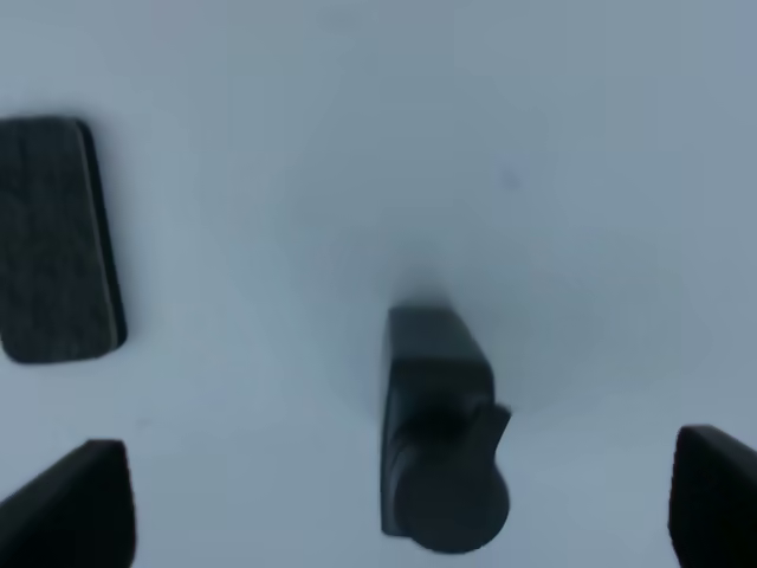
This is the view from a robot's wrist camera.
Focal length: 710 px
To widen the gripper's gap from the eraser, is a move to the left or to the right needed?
right
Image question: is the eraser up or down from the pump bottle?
up
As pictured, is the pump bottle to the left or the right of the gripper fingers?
right
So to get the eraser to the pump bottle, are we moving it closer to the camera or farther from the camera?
closer
